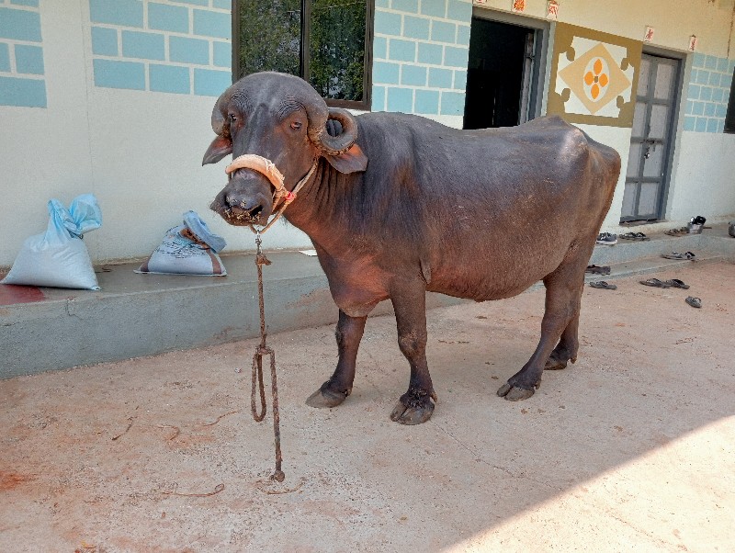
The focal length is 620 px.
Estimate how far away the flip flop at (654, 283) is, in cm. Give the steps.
Endpoints: (639, 281), (670, 286)
Actual span ≈ 31.9 cm
Span in the image = √((670 − 639)² + (286 − 281)²) = 31 px
Distance = focal length × actual span ÷ span in the image = 620 × 31.9 ÷ 31 = 638.0 cm
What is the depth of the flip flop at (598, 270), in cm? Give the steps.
Endpoints: (586, 268), (610, 271)
Actual span ≈ 25.2 cm
Span in the image = √((610 − 586)² + (271 − 268)²) = 24 px
Distance = focal length × actual span ÷ span in the image = 620 × 25.2 ÷ 24 = 651.0 cm
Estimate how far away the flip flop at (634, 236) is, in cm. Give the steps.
Endpoints: (619, 236), (647, 236)
Actual span ≈ 33.7 cm
Span in the image = 647 − 619 = 28 px
Distance = focal length × actual span ÷ span in the image = 620 × 33.7 ÷ 28 = 746.2 cm
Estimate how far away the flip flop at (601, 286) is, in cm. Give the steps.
Endpoints: (589, 283), (617, 286)
Actual span ≈ 27.1 cm
Span in the image = √((617 − 589)² + (286 − 283)²) = 28 px
Distance = focal length × actual span ÷ span in the image = 620 × 27.1 ÷ 28 = 600.1 cm
